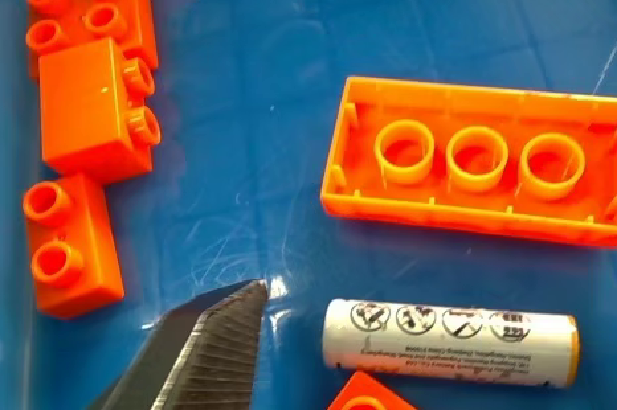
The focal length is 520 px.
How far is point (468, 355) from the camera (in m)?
0.100
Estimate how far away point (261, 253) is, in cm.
12.3
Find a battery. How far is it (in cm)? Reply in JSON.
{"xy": [479, 345], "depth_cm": 10.0}
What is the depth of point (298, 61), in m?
0.142
